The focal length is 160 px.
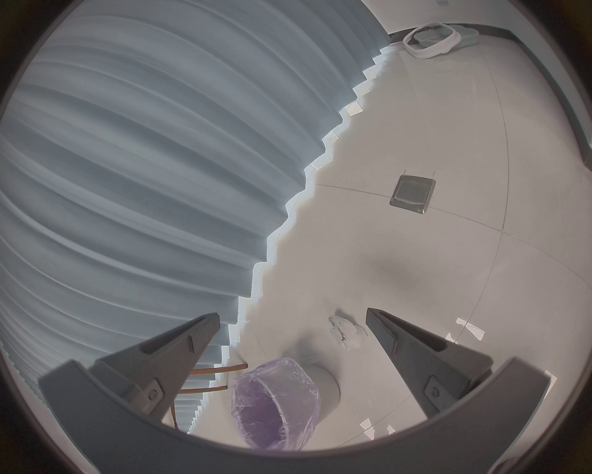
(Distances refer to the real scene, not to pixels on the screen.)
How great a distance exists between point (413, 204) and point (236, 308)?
0.946 m

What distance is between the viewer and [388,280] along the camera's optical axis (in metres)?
0.390

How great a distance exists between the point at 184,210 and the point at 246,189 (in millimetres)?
266

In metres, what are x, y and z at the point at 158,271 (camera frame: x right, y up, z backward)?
(-0.540, -0.137, -0.502)

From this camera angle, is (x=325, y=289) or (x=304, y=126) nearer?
(x=325, y=289)

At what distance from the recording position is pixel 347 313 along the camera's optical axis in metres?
0.444

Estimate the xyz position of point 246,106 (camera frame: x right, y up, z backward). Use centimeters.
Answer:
(-18.7, 50.4, -49.5)

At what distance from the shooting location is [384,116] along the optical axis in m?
0.547

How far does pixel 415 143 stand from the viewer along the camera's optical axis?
1.392ft

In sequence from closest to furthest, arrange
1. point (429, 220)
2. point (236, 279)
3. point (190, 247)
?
1. point (429, 220)
2. point (190, 247)
3. point (236, 279)

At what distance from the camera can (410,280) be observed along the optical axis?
34.7 cm

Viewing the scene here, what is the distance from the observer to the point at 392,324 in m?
0.068

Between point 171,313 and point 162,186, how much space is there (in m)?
0.556

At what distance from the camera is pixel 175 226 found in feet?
1.646

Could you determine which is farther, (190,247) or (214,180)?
(190,247)

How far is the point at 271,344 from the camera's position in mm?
619

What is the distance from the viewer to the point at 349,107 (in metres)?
0.736

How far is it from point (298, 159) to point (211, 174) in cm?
41.1

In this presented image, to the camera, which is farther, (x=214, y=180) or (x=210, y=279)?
(x=210, y=279)

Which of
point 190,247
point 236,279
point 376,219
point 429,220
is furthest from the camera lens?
point 236,279

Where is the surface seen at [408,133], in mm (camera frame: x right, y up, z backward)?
(422, 384, -449)

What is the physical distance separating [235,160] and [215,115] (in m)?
0.187

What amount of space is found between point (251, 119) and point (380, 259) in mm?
688
